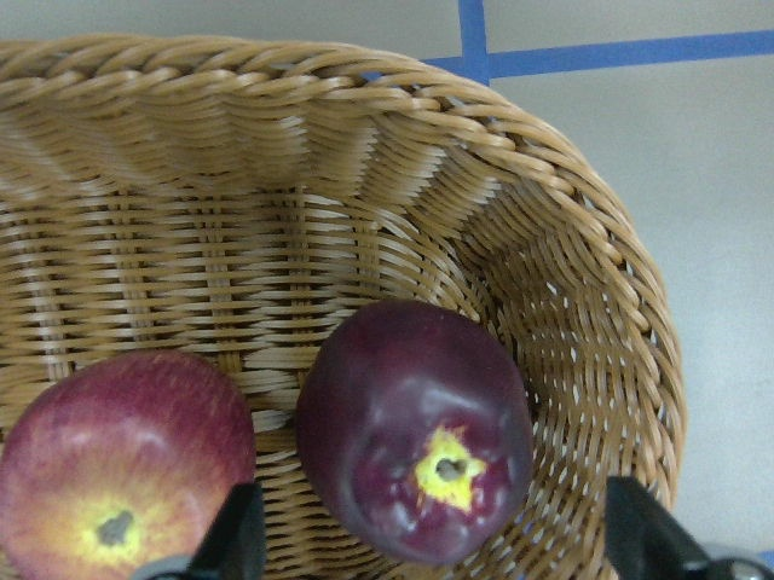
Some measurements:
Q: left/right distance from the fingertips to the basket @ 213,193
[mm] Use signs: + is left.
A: 81
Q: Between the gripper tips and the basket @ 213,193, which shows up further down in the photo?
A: the gripper tips
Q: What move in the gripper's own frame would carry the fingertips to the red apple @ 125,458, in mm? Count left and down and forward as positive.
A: (86, -11, -2)
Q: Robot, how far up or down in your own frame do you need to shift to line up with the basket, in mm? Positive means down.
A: -88
